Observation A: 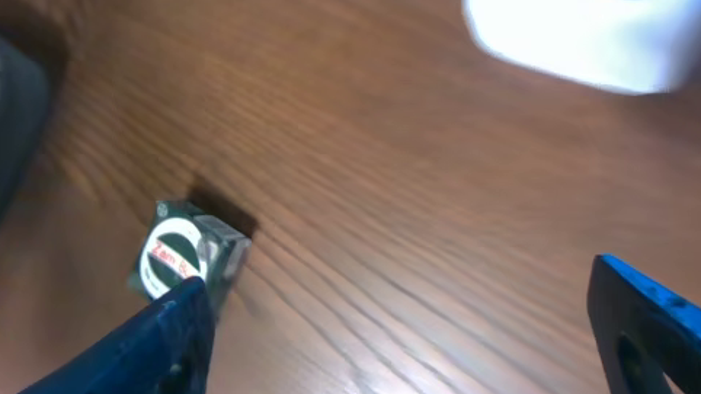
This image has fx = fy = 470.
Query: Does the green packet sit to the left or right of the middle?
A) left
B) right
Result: A
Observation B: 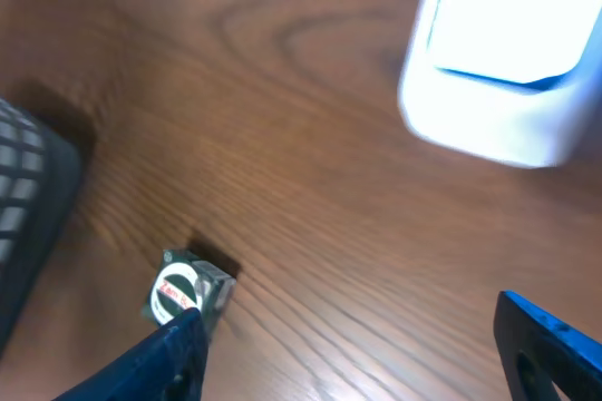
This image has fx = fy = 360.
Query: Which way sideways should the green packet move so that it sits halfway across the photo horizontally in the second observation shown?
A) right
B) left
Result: A
